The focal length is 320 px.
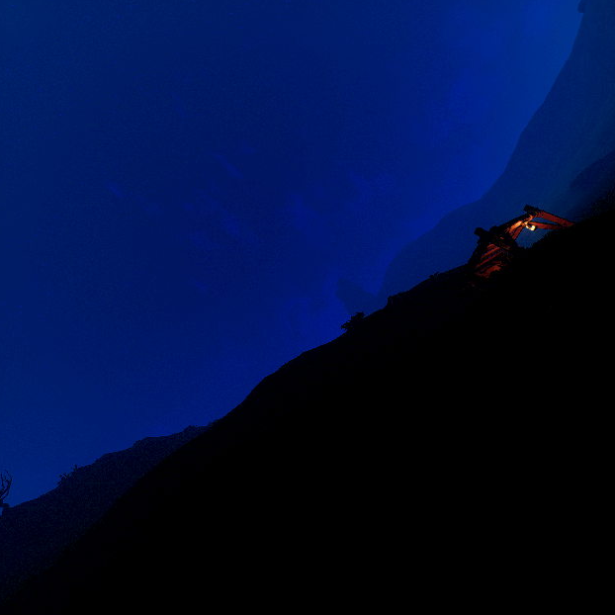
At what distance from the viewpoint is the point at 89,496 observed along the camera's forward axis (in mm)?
25147

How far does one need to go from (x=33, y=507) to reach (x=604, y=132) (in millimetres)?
94336

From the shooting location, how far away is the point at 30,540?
2224cm

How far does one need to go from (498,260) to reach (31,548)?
34.0 metres

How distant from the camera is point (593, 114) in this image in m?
68.6

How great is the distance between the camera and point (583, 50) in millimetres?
73339

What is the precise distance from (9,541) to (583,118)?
386 feet

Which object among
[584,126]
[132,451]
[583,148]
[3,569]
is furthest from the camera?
[584,126]

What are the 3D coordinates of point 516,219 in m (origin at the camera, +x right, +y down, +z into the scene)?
(8.61, -3.64, 13.06)

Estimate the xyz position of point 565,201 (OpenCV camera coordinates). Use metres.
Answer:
(44.32, -18.29, 54.57)

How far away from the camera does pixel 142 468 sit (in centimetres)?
2829

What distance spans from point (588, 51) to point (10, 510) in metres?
124

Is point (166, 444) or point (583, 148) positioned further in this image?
point (583, 148)

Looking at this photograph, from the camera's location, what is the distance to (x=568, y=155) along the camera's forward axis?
7709 centimetres

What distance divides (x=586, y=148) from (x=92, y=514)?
9592cm

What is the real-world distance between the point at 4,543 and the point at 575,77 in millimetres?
129998

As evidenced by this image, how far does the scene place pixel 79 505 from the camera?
959 inches

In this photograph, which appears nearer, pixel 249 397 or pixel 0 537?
pixel 249 397

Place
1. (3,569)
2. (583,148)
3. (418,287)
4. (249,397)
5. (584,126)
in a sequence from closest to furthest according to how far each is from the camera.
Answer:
1. (249,397)
2. (418,287)
3. (3,569)
4. (583,148)
5. (584,126)

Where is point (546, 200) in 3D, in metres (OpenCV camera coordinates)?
(55.51, -24.94, 73.70)

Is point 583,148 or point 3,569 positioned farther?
point 583,148

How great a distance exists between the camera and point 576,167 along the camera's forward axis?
63141mm

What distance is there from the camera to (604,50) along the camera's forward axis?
66.2 metres
